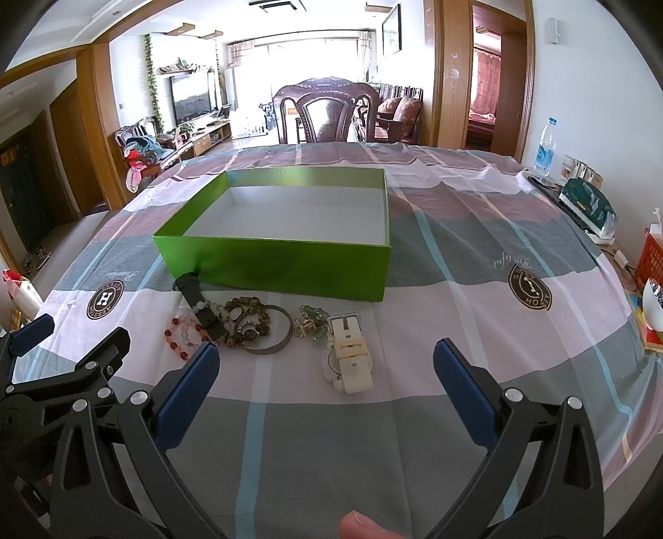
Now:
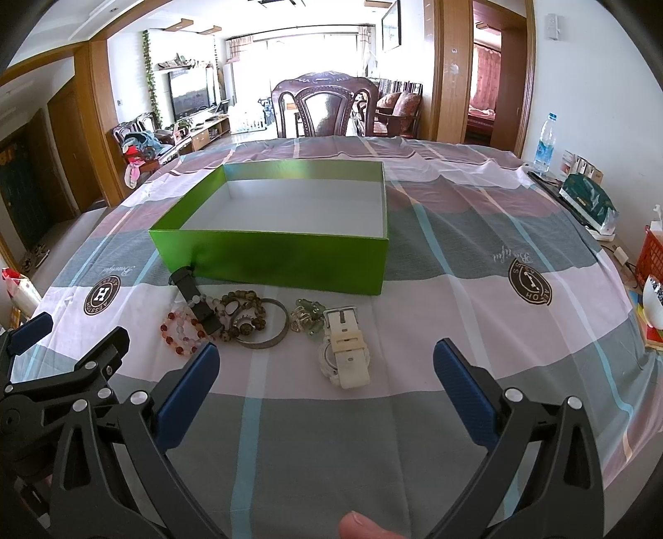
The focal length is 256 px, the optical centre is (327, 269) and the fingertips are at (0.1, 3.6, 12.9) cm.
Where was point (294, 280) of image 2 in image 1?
[298, 287]
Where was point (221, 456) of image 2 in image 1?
[226, 458]
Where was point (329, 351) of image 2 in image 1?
[332, 357]
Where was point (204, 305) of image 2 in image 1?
[209, 311]
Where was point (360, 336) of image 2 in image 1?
[363, 342]
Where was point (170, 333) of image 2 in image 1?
[175, 338]
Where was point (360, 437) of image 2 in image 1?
[363, 439]
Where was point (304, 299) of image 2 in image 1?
[308, 305]
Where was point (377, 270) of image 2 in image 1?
[379, 277]
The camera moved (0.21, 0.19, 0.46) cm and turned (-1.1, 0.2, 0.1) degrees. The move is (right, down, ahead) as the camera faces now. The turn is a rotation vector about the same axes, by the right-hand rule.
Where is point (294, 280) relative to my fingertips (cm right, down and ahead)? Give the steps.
Same point in image 1: (298, 287)
Lens distortion: small
Without the rotation = (298, 287) rotated by (1.1, -0.2, -0.1) degrees = (297, 282)
Disparity in x = 297 − 294 = 3 px, too small to triangulate
Estimated depth ≈ 26.6 cm
Right of the camera = (x − centre x) × depth / focal length = (294 − 327) × 26.6 / 256 = -3.4 cm
Down from the camera = (y − centre y) × depth / focal length = (280 − 269) × 26.6 / 256 = 1.1 cm
From the fingertips = (right, down, depth) − fingertips = (-3.4, 1.1, 26.6) − (0.1, 3.6, 12.9) = (-3.5, -2.5, 13.7) cm
Between the fingers? no
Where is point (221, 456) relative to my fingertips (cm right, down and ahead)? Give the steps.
Same point in image 1: (226, 458)
Lens distortion: too large to triangulate
Estimated depth ≈ 14.7 cm
Right of the camera ≈ -8.3 cm
Down from the camera ≈ 14.6 cm
From the fingertips = (right, down, depth) − fingertips = (-8.3, 14.6, 14.7) − (0.1, 3.6, 12.9) = (-8.4, 11.0, 1.8) cm
Between the fingers? no
